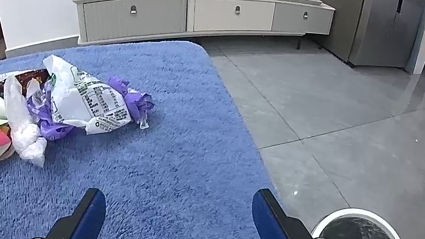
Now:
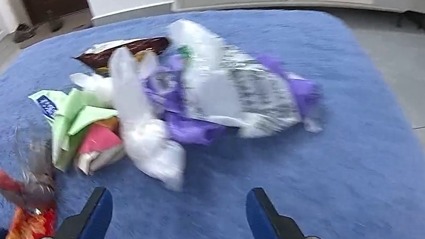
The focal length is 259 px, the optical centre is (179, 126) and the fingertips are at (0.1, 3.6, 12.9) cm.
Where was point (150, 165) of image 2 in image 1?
[26, 152]
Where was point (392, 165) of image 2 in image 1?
[207, 148]
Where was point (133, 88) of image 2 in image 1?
[18, 103]
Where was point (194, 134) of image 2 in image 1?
[51, 132]
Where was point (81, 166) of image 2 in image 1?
out of view
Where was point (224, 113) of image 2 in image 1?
[76, 118]
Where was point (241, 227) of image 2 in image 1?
[85, 192]
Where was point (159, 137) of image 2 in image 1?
[32, 135]
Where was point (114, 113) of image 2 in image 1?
[6, 121]
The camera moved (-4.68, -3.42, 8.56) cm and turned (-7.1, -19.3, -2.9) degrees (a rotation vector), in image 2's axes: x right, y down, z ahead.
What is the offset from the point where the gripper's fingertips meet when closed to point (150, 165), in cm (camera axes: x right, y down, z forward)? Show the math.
In image 1: (26, 152)
Lens distortion: noticeable, but triangulation still works here
With the camera's turn undone = (26, 152) rotated by (7.1, 19.3, 2.9) degrees = (127, 114)
Disparity in y = 114 - 165 = -51 px
Pixels from centre = 114 - 126 = -12 px
Depth = (focal length * move down - pixels from centre * move ahead) / disparity = (259 * (-3.42) - (-12) * 8.56) / (-51) = (-885.78 - (-102.72)) / (-51) = -783.06 / (-51) = 15.4 cm
Right of the camera = (x - centre x) * depth / focal length = (150 - 179) * 15.4 / 259 = -1.7 cm
Down from the camera = (y - centre y) * depth / focal length = (165 - 126) * 15.4 / 259 = 2.3 cm
Offset = (right, down, depth) - fingertips = (-1.7, 2.3, 15.4) - (0.1, 3.6, 12.9) = (-1.8, -1.3, 2.5) cm
Would the fingertips close on that exact spot? no
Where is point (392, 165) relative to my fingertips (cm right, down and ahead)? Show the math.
In image 1: (207, 148)
Lens distortion: too large to triangulate
Depth by eye ~ 14.8 cm
Right of the camera ~ 16.5 cm
Down from the camera ~ 3.0 cm
Offset = (right, down, depth) - fingertips = (16.5, 3.0, 14.8) - (0.1, 3.6, 12.9) = (16.4, -0.6, 1.9) cm
Would the fingertips close on that exact spot? no
